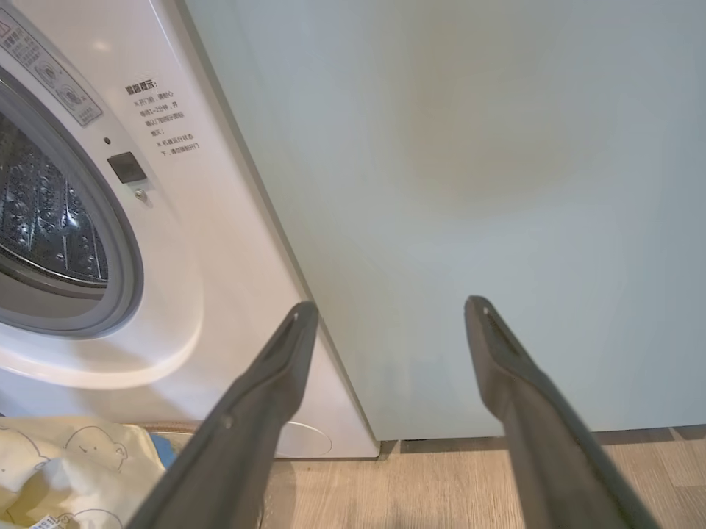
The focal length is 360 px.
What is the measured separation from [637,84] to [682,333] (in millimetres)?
245

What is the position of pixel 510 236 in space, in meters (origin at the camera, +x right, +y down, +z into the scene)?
(0.117, -0.021, 0.256)

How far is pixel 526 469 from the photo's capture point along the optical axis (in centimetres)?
6.3

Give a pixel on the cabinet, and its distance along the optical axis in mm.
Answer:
(548, 184), 227 mm

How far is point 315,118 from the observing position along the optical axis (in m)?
0.23

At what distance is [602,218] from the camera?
0.775 ft

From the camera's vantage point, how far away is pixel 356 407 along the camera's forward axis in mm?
437

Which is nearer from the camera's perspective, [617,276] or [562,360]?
[617,276]

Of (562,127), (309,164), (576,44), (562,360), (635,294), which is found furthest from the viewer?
(562,360)

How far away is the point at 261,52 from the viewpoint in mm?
207

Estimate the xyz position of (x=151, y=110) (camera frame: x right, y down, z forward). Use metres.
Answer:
(-0.128, -0.098, 0.239)

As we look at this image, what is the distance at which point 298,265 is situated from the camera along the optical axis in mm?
315

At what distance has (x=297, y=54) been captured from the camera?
0.671ft

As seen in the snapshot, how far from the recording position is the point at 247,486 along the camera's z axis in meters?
0.06

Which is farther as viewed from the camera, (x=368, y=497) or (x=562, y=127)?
(x=368, y=497)

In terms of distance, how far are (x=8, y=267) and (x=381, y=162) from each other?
530 mm

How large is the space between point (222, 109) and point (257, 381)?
0.21 meters

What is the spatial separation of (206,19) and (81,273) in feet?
1.51
